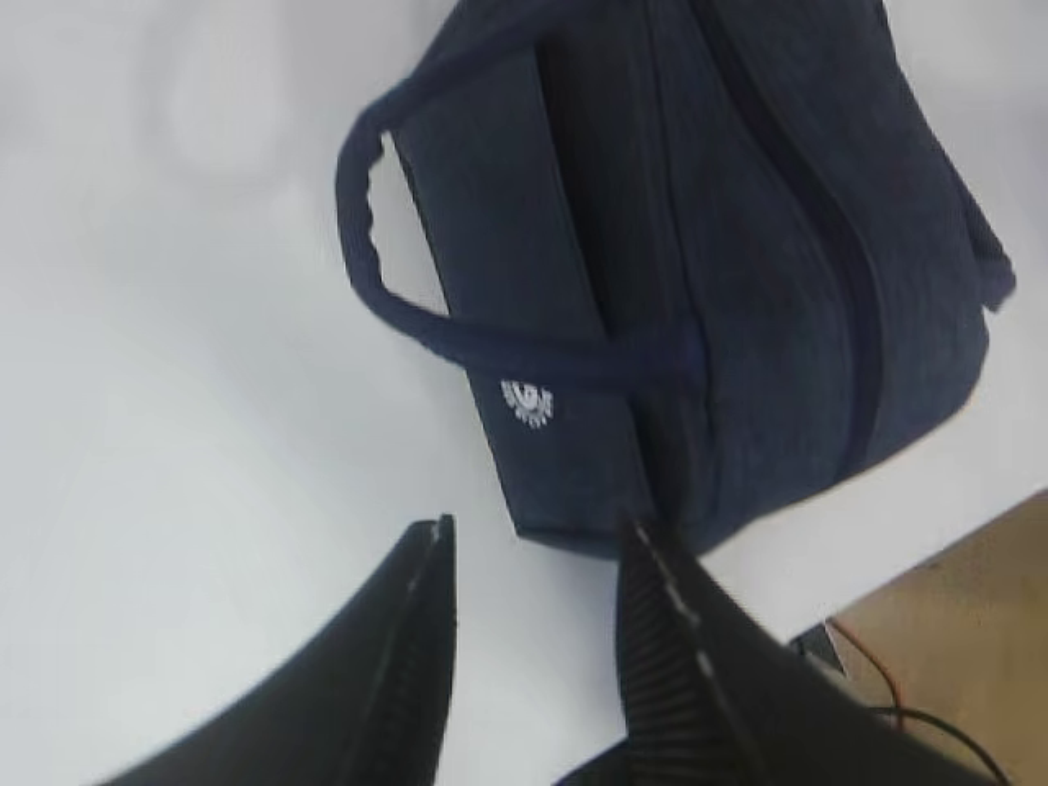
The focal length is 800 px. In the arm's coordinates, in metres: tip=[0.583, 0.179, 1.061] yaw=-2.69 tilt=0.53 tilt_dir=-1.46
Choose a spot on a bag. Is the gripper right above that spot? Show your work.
Bag: at (722, 266)
Going straight down, the gripper lands at: (417, 507)
Offset right in the picture ≈ 0.076 m
Offset up in the picture ≈ 0.080 m
Picture right, in the arm's axes = (cos(yaw), sin(yaw)) = (cos(-2.69), sin(-2.69)) = (-0.900, -0.436)
Picture up, in the arm's axes = (-sin(yaw), cos(yaw)) = (0.436, -0.900)
Move = offset right * picture right + offset up * picture up = 0.076 * (-0.900, -0.436) + 0.080 * (0.436, -0.900) = (-0.034, -0.105) m
Goal = tip + move = (0.583, 0.179) + (-0.034, -0.105) = (0.549, 0.074) m
Distance to move = sqrt((-0.034)^2 + (-0.105)^2) = 0.110 m
Lined up (within 0.02 m)? 0.110 >= 0.02, so no
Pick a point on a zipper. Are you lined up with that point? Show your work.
Zipper: at (868, 385)
Going straight down, the gripper lands at: (417, 507)
Offset right in the picture ≈ 0.126 m
Offset up in the picture ≈ 0.046 m
Picture right, in the arm's axes = (cos(yaw), sin(yaw)) = (cos(-2.69), sin(-2.69)) = (-0.900, -0.436)
Picture up, in the arm's axes = (-sin(yaw), cos(yaw)) = (0.436, -0.900)
Move = offset right * picture right + offset up * picture up = 0.126 * (-0.900, -0.436) + 0.046 * (0.436, -0.900) = (-0.093, -0.096) m
Goal = tip + move = (0.583, 0.179) + (-0.093, -0.096) = (0.490, 0.083) m
Distance to move = sqrt((-0.093)^2 + (-0.096)^2) = 0.134 m
Lined up (within 0.02 m)? 0.134 >= 0.02, so no
